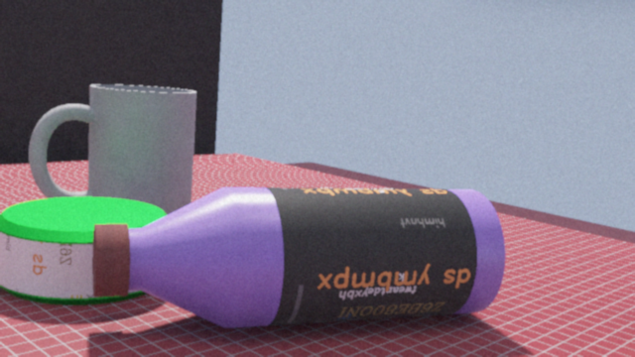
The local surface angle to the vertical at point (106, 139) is 0 deg.
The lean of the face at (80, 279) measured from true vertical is 0 deg.
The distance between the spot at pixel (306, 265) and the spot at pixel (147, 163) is 17.6 cm.
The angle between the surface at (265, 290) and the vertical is 10 deg.
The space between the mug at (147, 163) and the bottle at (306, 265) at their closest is 11.0 cm.
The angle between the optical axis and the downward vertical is 81 deg.
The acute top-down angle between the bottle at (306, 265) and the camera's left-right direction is 20 deg.
